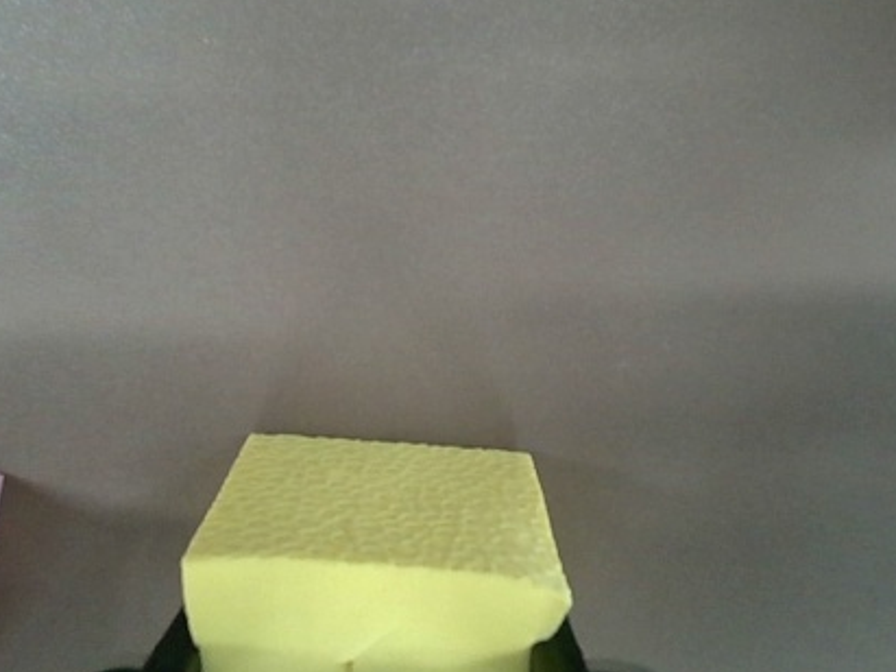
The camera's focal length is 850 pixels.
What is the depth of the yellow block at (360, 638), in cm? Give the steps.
Actual size ≈ 5.5 cm
Edge pixels: (195, 638), (550, 638)
Apparent size = 550 - 195 = 355 px
Depth = focal length × actual size / apparent size = 850 × 5.5 / 355 = 13.2 cm
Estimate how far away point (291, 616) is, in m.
0.129
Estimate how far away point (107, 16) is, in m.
0.166
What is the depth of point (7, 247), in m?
0.171
